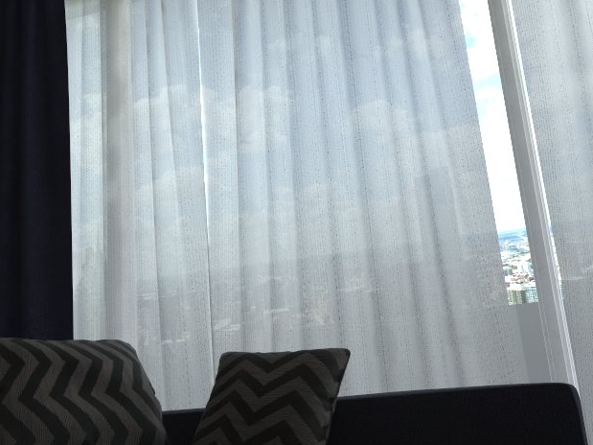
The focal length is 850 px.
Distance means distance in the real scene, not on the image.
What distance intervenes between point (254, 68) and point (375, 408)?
1637 mm

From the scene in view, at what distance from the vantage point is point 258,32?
3.52 metres

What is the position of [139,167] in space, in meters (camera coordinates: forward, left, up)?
(3.54, 0.66, 0.23)

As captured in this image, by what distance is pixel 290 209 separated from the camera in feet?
10.9

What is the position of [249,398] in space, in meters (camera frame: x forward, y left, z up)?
(2.34, 0.13, -0.47)

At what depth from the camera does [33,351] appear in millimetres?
2367

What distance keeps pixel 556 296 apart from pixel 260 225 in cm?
112

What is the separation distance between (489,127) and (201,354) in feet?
4.54

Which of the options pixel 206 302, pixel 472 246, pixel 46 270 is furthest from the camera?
pixel 46 270

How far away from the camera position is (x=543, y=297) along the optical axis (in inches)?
117

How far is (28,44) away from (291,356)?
2.16 metres

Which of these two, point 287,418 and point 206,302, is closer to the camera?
point 287,418

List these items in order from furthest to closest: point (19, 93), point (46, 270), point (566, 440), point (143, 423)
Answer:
point (19, 93)
point (46, 270)
point (143, 423)
point (566, 440)

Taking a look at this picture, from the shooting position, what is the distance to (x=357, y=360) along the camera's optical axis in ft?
10.1

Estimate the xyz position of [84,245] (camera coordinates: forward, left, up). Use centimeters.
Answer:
(355, 89, -9)

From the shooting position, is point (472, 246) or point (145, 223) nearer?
point (472, 246)

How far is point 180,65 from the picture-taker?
3602 millimetres

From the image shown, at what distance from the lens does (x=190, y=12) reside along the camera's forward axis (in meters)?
3.61

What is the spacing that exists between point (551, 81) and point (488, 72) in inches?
11.8

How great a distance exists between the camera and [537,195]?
3043 millimetres

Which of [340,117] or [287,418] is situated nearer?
[287,418]

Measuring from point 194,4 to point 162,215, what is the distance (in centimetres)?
95

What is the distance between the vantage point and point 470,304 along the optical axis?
2995 millimetres
